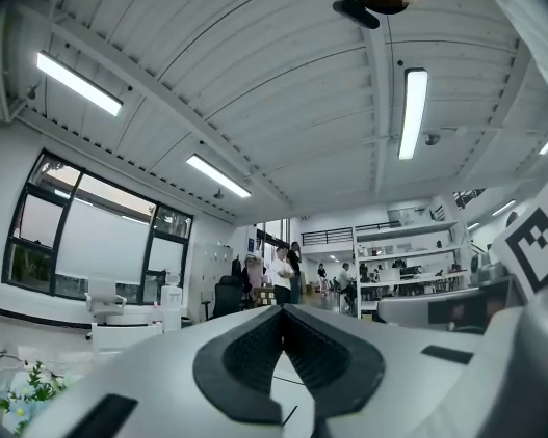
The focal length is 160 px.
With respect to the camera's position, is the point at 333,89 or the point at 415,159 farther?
the point at 415,159

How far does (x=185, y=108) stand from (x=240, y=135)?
767mm

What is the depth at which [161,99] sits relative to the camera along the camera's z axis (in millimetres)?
1191

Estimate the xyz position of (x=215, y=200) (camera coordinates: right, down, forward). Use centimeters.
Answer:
(-145.7, -46.3, 381.1)

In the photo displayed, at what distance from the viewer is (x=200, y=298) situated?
2831mm

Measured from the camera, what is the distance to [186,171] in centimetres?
267.7

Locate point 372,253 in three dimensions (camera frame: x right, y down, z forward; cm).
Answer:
(162.7, 56.4, 229.0)

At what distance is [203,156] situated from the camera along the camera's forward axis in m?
2.325

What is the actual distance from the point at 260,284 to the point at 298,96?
4594 mm

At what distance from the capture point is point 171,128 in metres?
1.754

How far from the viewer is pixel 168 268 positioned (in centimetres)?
307.2

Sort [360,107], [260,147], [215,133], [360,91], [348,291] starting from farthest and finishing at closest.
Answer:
[348,291], [260,147], [215,133], [360,107], [360,91]

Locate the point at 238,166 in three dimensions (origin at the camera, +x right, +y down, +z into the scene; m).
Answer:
(-0.531, -0.793, 2.286)

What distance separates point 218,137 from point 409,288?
3.707 m

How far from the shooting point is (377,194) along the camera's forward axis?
2.844 m

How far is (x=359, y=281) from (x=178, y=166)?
3654mm

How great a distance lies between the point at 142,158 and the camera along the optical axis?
2.225m

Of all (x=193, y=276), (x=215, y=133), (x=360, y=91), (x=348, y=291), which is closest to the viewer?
(x=360, y=91)

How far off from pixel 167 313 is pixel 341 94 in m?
4.047

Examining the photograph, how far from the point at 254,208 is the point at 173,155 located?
2.344 m

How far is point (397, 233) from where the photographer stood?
7.293 ft

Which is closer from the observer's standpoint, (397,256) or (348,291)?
(397,256)

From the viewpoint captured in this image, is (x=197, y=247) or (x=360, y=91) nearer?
(x=360, y=91)
